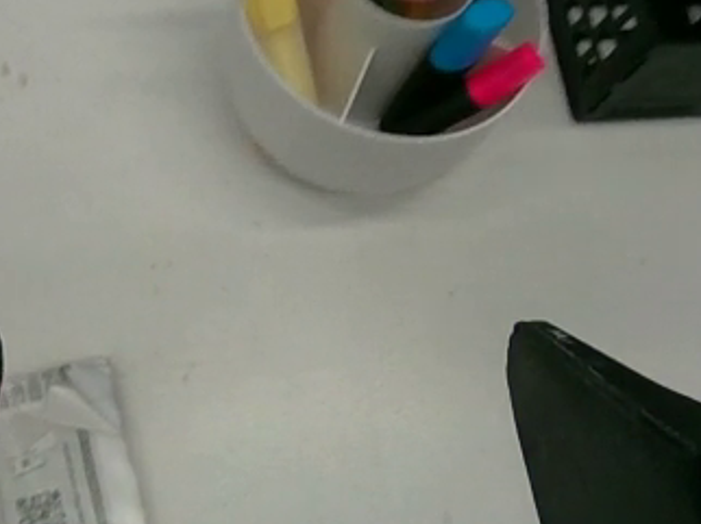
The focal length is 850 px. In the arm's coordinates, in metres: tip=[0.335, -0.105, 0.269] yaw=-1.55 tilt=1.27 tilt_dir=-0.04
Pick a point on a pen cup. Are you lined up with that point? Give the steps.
Pen cup: pixel (334, 153)
Going straight down, the gripper lands at: (175, 487)
Offset right in the picture ≈ 0.064 m
Offset up in the picture ≈ 0.144 m
Picture right, in the arm's axes = (cos(yaw), sin(yaw)) = (cos(-1.55), sin(-1.55)) = (0.021, -1.000)
Picture up, in the arm's axes = (-sin(yaw), cos(yaw)) = (1.000, 0.021)
Move = offset right × picture right + offset up × picture up = 0.064 × (0.021, -1.000) + 0.144 × (1.000, 0.021) = (0.145, -0.061) m
New position = tip + move = (0.335, -0.105) + (0.145, -0.061) = (0.480, -0.166) m
Length of the move = √(0.145² + (-0.061)²) = 0.157 m
Lined up (within 0.02 m)? 0.157 ≥ 0.02, so no
